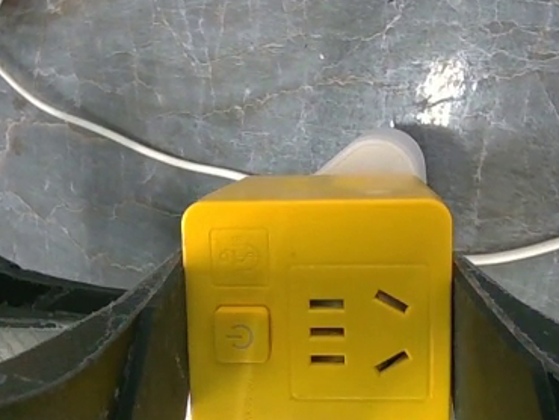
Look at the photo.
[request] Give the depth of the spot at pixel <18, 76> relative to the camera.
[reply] 13in
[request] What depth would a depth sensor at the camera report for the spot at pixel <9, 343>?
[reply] 8in
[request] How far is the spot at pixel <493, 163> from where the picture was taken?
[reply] 8in
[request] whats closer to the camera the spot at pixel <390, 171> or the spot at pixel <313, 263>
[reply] The spot at pixel <313, 263>
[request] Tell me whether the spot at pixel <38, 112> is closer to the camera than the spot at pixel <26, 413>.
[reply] No
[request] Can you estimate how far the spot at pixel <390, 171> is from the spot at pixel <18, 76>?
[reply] 9in
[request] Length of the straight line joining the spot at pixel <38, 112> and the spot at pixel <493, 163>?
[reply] 10in
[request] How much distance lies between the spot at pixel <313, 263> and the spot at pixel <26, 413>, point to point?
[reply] 3in
